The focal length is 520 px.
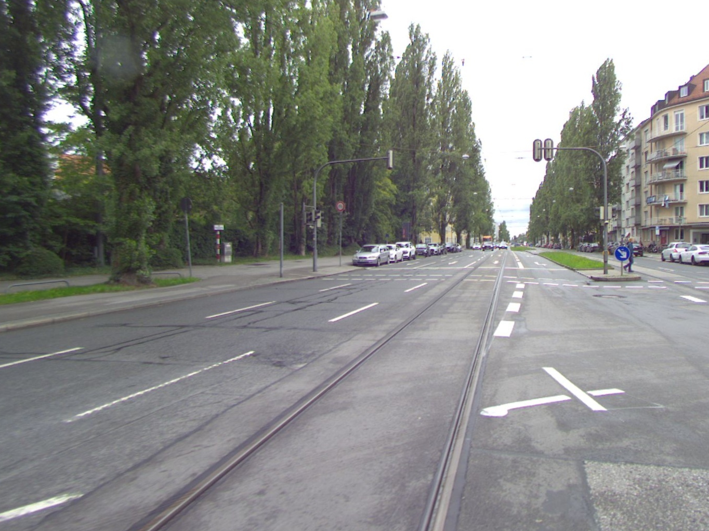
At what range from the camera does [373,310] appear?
11207 mm

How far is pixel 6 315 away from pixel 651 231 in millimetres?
74667

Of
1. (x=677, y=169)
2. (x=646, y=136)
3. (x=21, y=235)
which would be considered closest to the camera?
(x=21, y=235)

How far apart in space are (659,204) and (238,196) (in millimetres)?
55124

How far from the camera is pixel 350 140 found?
47934 millimetres

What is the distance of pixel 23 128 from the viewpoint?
20715 mm

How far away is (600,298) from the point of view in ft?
42.3

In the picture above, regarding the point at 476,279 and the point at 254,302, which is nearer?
the point at 254,302

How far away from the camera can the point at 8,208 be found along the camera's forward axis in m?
19.8

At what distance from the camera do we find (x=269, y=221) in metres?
41.1

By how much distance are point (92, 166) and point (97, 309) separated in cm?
1378

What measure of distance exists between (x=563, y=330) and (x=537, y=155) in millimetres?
17376

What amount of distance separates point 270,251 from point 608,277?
83.7 ft

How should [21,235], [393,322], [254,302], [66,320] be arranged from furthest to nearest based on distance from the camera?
[21,235] > [254,302] > [66,320] > [393,322]

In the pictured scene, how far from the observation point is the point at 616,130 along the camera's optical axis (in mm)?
70274

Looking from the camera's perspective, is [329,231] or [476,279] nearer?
[476,279]

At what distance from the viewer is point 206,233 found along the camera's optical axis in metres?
34.0

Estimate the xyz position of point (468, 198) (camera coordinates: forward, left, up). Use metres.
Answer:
(70.63, -16.00, 9.06)

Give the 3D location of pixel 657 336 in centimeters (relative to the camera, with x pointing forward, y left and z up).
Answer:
(757, -465, -106)

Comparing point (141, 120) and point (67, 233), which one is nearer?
point (141, 120)

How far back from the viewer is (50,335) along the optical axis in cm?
956

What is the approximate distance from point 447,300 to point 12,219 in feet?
55.4

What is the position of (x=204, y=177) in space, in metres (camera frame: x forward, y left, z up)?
(31.84, 8.94, 5.14)
